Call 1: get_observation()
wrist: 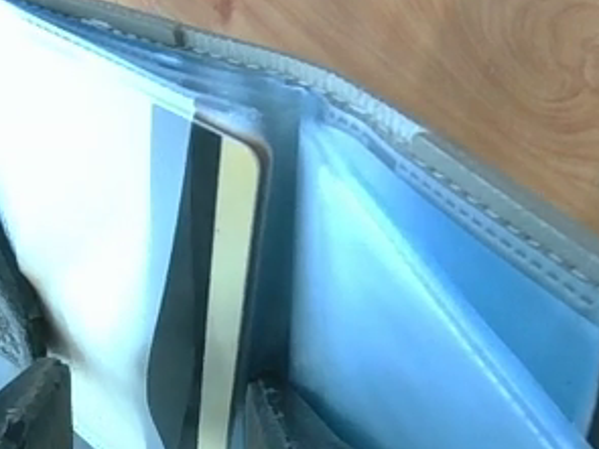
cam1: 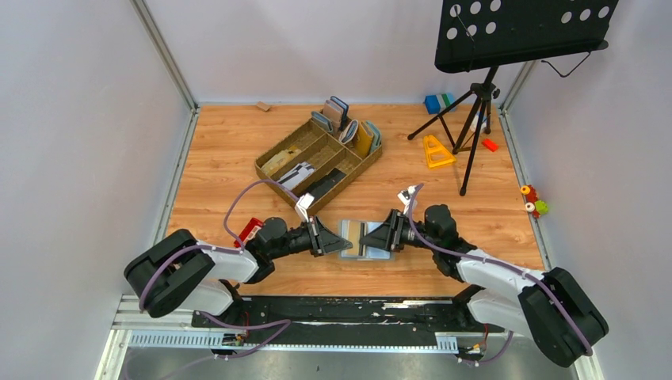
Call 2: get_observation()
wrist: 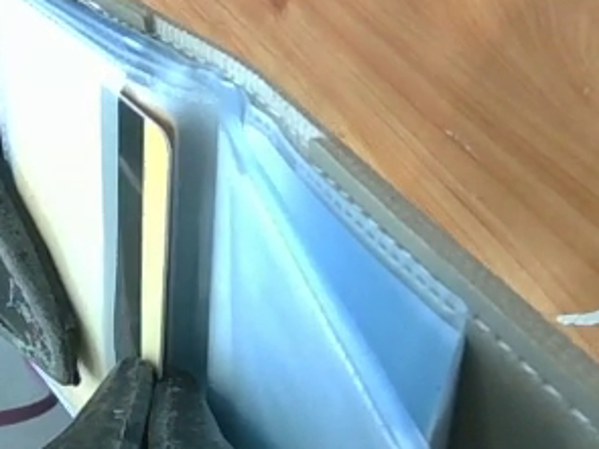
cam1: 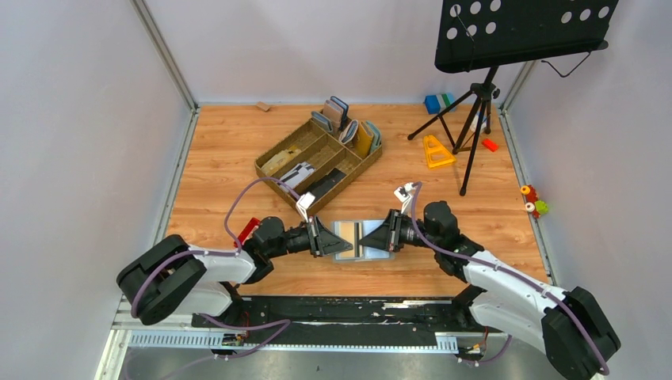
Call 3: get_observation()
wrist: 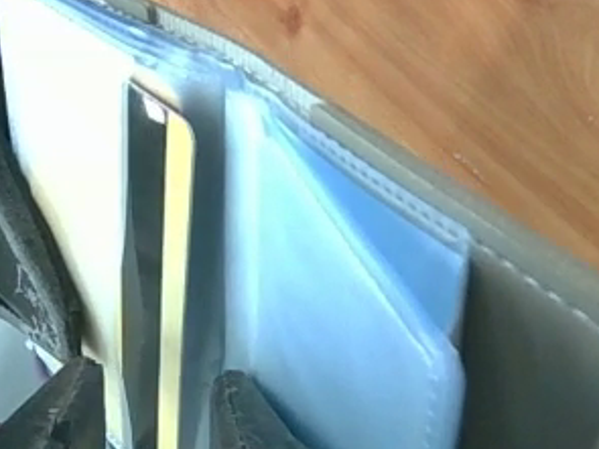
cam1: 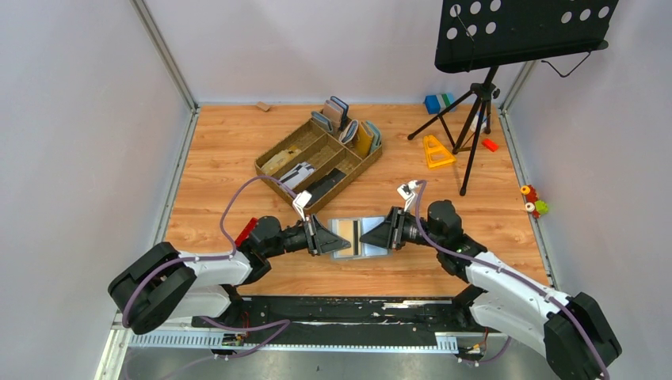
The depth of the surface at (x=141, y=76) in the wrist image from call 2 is 0.119 m.
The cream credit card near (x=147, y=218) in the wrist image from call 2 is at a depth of 0.125 m.
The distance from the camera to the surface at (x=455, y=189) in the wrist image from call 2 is 0.293 m.
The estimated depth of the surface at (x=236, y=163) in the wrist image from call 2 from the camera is 0.113 m.
